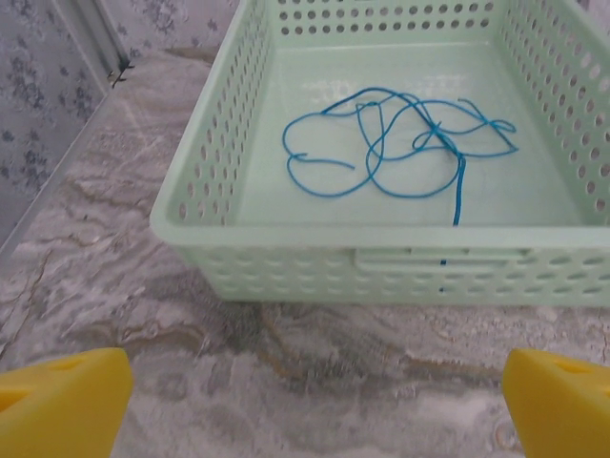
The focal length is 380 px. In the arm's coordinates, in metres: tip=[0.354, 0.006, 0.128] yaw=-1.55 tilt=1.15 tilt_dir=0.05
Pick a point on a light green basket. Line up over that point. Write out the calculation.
Light green basket: at (530, 59)
Where the gripper would land: (330, 453)
Error right in the picture ≈ 0.181 m
Error up in the picture ≈ 0.282 m
Picture right, in the arm's axes = (cos(yaw), sin(yaw)) = (cos(-1.55), sin(-1.55)) = (0.021, -1.000)
Picture up, in the arm's axes = (-sin(yaw), cos(yaw)) = (1.000, 0.021)
Move = error right × picture right + error up × picture up = 0.181 × (0.021, -1.000) + 0.282 × (1.000, 0.021) = (0.286, -0.175) m
New position = tip + move = (0.354, 0.006) + (0.286, -0.175) = (0.640, -0.169) m
Distance to move = √(0.286² + (-0.175)²) = 0.335 m
Already lined up (within 0.02 m)? 0.335 ≥ 0.02, so no
